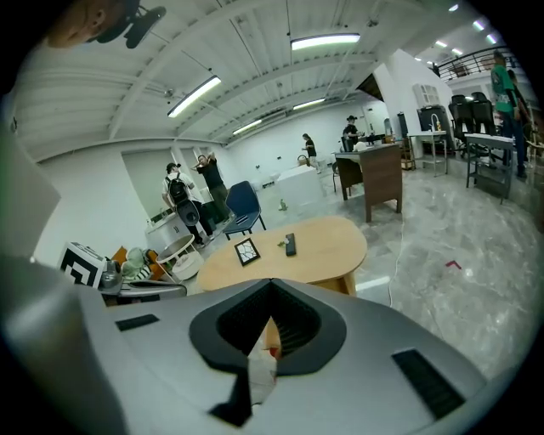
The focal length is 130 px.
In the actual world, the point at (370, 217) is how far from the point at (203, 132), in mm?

About 5120 mm

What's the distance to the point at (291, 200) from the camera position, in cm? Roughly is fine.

About 239 cm

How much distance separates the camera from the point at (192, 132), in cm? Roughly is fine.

About 326 cm

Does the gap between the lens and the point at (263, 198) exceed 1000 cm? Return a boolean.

False

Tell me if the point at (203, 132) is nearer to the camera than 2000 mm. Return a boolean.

False

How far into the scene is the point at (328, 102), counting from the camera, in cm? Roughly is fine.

About 378 cm

